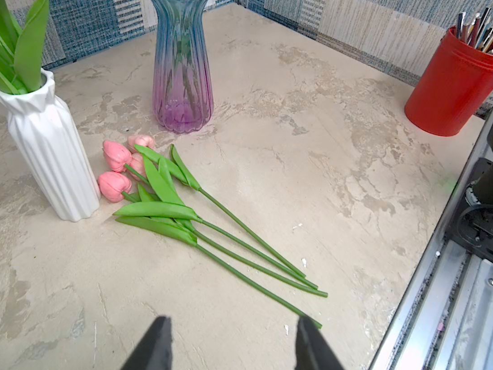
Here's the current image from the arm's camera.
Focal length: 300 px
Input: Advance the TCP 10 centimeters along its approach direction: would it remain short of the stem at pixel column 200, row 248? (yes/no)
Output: Yes.
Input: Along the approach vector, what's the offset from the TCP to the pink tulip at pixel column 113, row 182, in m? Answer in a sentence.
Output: The remaining forward travel before the fingers are even with the pink tulip at pixel column 113, row 182 is 0.285 meters.
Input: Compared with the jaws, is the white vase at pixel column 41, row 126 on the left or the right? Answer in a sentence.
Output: In this image, the white vase at pixel column 41, row 126 sits on the gripper's left.
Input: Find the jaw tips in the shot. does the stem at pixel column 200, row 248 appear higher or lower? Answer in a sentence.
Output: The stem at pixel column 200, row 248 is higher in the shot.
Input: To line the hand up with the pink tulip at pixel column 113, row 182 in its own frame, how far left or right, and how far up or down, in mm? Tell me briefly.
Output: You'd move 163 millimeters to the left and 119 millimeters down.
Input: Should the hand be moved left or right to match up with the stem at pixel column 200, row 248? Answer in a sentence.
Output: Horizontally, the stem at pixel column 200, row 248 is offset from the gripper to the left.
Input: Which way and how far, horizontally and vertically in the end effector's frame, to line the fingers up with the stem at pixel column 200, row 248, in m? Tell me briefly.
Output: Go 0.044 meters to the left and 0.175 meters down.
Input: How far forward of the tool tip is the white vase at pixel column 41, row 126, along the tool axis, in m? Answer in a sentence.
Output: Only counting the approach direction, the white vase at pixel column 41, row 126 is forward of the fingertip plane by 0.212 meters.
